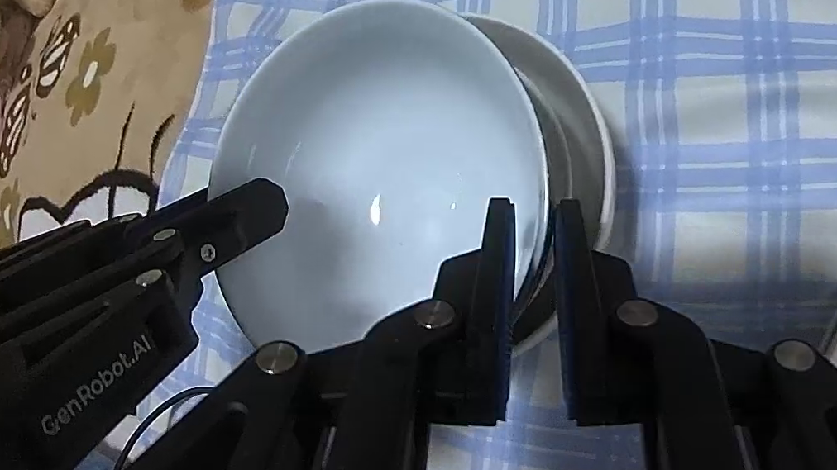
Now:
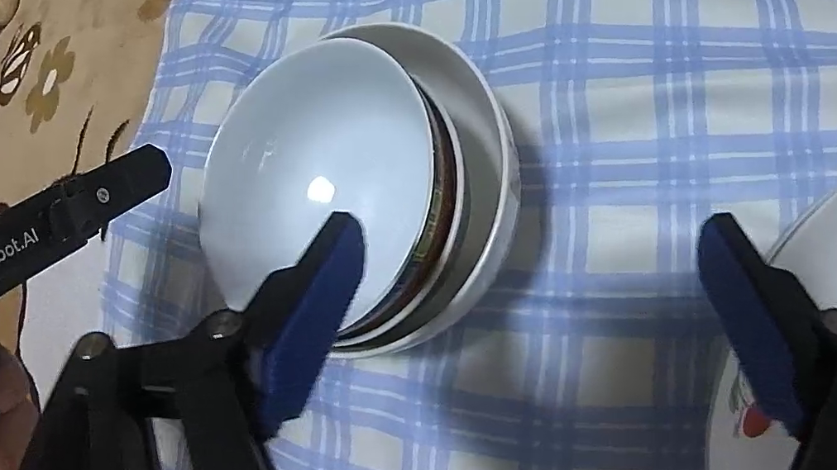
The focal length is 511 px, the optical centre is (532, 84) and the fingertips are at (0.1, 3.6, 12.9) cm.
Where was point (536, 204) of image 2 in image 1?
[625, 208]
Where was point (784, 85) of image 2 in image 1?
out of view
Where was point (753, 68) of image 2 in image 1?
out of view
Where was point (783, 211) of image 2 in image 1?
out of view
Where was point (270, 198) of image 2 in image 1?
[335, 200]
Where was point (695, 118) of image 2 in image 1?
[787, 120]
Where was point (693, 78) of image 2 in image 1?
[786, 78]
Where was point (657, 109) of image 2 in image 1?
[748, 110]
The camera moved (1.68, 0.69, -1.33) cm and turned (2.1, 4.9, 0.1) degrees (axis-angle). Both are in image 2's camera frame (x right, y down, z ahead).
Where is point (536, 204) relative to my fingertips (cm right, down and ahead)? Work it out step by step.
In image 1: (625, 208)
Lens distortion: small
With the camera's turn undone = (625, 208) rotated by (-2.1, -4.9, -0.1) degrees = (581, 226)
Disparity in x = 581 - 536 = 45 px
Pixels from centre = 581 - 532 = 49 px
Depth = (focal length × move right - pixels from centre × move ahead) / disparity = (511 × 1.68 - 49 × (-1.33)) / 45 = (858.48 - (-65.17)) / 45 = 923.65 / 45 = 20.5 cm
Right of the camera = (x - centre x) × depth / focal length = (536 - 532) × 20.5 / 511 = 0.2 cm
Down from the camera = (y - centre y) × depth / focal length = (204 - 84) × 20.5 / 511 = 4.8 cm
From the fingertips = (right, down, depth) - fingertips = (0.2, 4.8, 20.5) - (0.1, 3.6, 12.9) = (0.1, 1.2, 7.6) cm
If I closed now, would that point be between the fingertips? no
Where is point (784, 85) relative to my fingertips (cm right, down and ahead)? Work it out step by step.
In image 1: out of view, so can't triangulate
Estimated depth ≈ 19.6 cm
Right of the camera ≈ 10.6 cm
Down from the camera ≈ 0.0 cm
From the fingertips = (right, down, depth) - fingertips = (10.6, 0.0, 19.6) - (0.1, 3.6, 12.9) = (10.5, -3.6, 6.7) cm
If I closed now, would that point be between the fingertips? no
